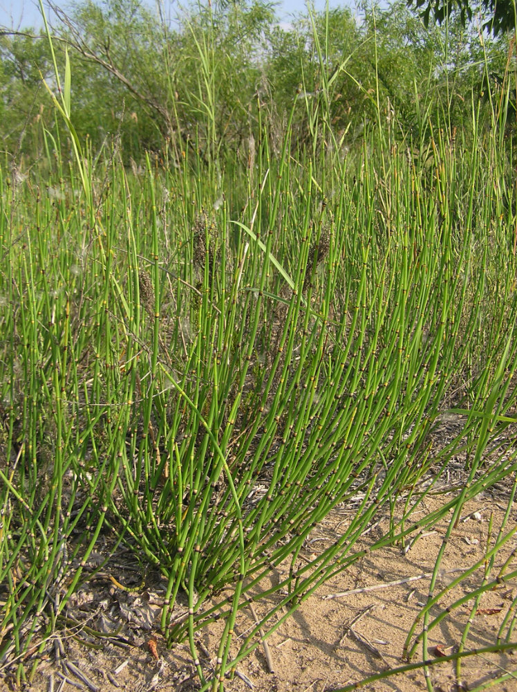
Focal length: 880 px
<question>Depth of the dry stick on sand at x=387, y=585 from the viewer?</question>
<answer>The depth is 51.3 inches.</answer>
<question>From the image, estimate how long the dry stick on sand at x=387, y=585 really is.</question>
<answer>around 8.3 inches</answer>
